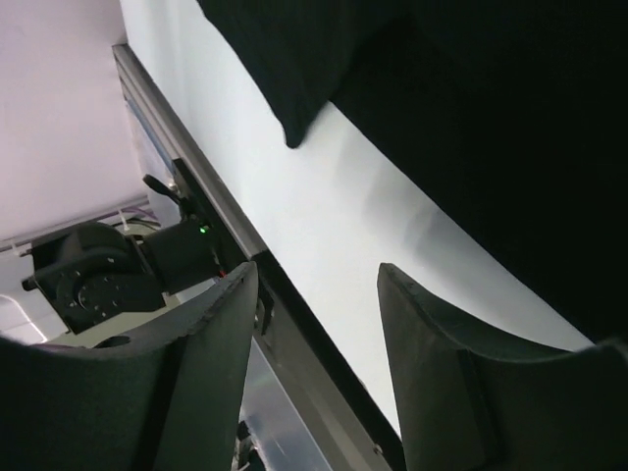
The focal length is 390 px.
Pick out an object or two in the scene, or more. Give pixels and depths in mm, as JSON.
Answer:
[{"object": "black cloth", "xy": [491, 118], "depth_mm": 97}]

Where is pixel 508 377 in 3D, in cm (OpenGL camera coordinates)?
(2.3, -1.7, -4.6)

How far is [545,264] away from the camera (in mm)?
102

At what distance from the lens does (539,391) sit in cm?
4.0

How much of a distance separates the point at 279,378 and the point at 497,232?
30.3cm

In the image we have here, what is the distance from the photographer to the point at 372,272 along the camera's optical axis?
17.5 centimetres

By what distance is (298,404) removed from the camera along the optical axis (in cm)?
34.4

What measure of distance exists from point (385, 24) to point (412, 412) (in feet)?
0.35

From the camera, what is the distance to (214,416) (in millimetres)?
83

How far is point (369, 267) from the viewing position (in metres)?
0.17

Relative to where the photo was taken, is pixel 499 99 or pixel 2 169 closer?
pixel 499 99

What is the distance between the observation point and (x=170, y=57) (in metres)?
0.32

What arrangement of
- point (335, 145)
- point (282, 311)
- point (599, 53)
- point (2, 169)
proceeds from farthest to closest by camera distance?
point (2, 169) → point (282, 311) → point (335, 145) → point (599, 53)

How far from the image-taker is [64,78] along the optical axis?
1.642ft

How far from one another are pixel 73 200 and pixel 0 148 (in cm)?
14.0

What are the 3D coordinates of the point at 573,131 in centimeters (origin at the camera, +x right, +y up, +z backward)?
(5.5, 2.3, -8.2)

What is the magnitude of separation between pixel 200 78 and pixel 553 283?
25.7 cm

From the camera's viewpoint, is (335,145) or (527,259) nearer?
(527,259)
